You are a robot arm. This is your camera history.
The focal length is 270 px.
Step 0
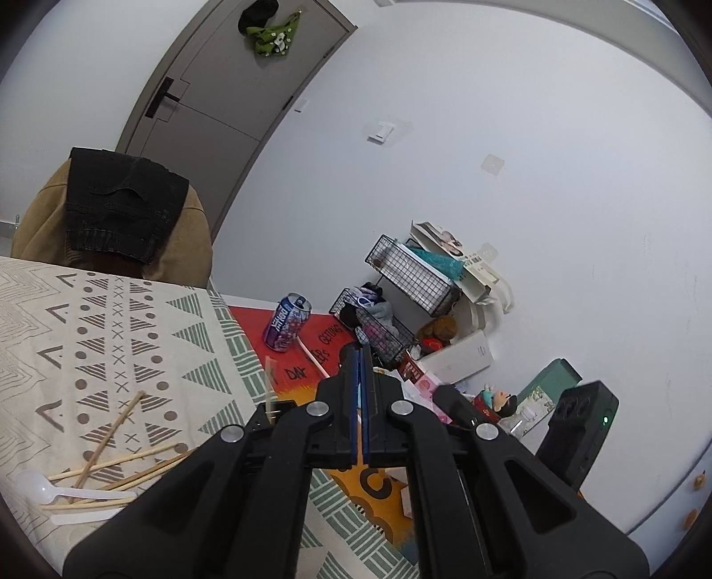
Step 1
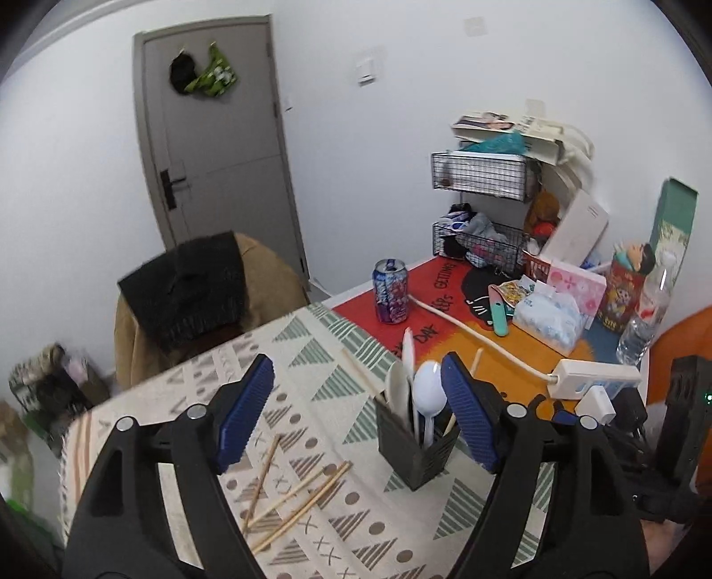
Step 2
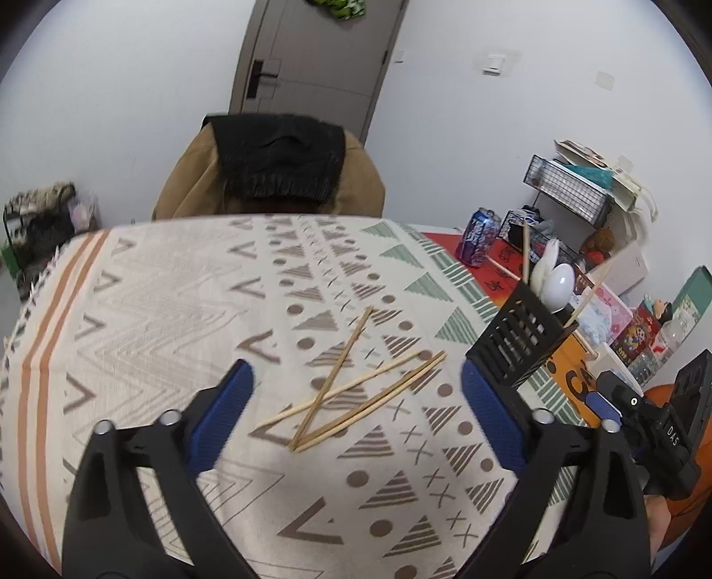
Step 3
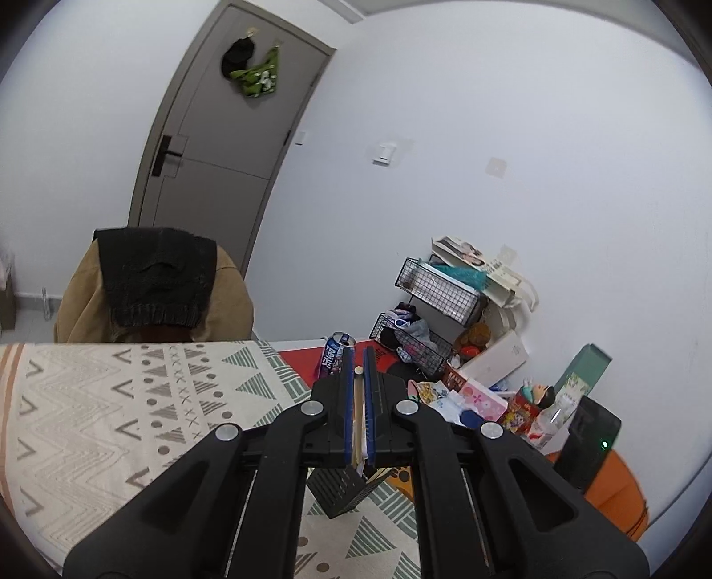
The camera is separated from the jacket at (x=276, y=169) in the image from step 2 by 47.9 cm.
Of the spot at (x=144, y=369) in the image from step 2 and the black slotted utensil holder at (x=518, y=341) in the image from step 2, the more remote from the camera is the black slotted utensil holder at (x=518, y=341) in the image from step 2.
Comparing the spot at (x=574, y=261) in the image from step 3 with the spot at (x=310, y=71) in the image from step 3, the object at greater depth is the spot at (x=310, y=71) in the image from step 3.
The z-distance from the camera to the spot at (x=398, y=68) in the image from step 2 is 124.0 cm.
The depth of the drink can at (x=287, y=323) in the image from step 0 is 50.2 cm.
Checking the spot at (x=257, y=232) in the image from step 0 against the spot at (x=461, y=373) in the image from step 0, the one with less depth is the spot at (x=461, y=373) in the image from step 0.
